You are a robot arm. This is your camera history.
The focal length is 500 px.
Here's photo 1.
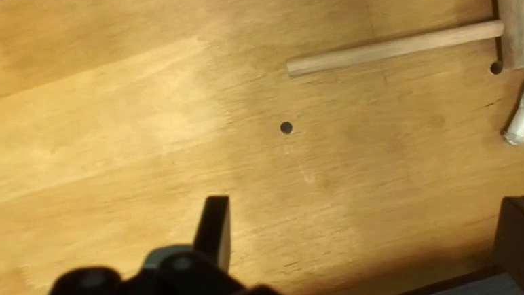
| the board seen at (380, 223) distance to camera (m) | 0.392 |
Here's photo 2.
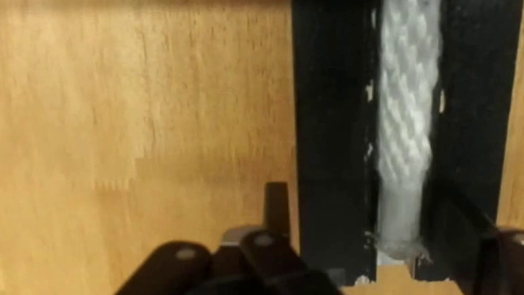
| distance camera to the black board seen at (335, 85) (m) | 0.156 |
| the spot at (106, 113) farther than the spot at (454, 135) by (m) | 0.071 |
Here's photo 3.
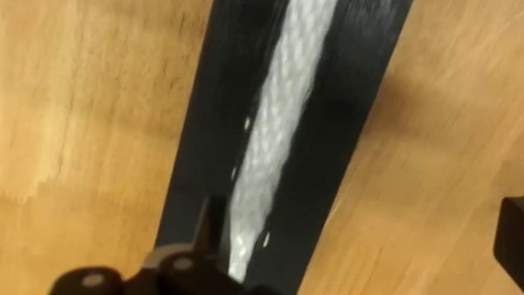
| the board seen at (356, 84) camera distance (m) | 0.185 |
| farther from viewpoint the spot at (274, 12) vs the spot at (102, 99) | spot at (102, 99) |
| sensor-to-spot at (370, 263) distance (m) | 0.283 |
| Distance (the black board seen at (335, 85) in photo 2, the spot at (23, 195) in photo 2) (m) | 0.169 |
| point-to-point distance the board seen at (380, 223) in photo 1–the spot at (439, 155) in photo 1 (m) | 0.070 |
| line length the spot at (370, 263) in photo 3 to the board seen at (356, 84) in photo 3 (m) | 0.136 |
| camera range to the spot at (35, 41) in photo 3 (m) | 0.245 |
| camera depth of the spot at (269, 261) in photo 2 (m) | 0.114 |
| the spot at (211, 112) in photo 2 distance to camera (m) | 0.222 |
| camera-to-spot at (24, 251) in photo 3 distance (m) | 0.291 |
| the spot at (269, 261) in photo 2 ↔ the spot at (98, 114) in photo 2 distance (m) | 0.141 |
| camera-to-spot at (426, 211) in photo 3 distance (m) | 0.269 |
